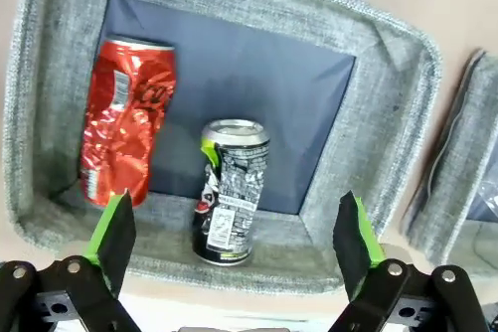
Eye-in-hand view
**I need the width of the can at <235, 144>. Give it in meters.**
0.043 meters

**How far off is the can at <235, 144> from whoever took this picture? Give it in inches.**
10.0 inches

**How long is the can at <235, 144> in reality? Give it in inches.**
4.6 inches

